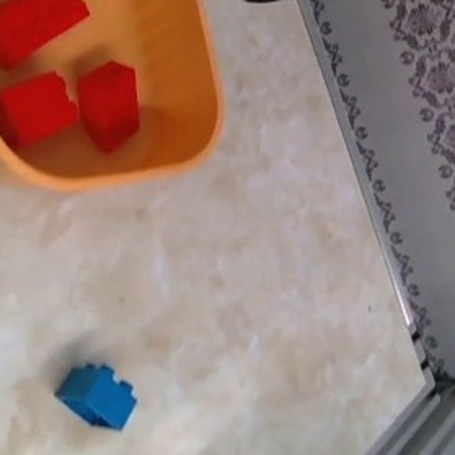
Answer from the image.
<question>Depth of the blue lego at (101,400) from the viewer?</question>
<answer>347mm</answer>
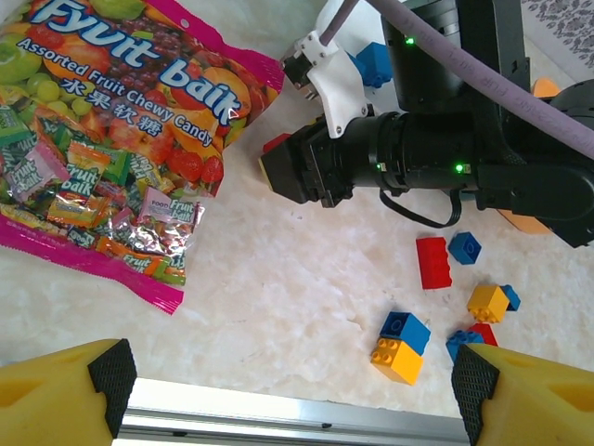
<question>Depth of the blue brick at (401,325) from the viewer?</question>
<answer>396mm</answer>
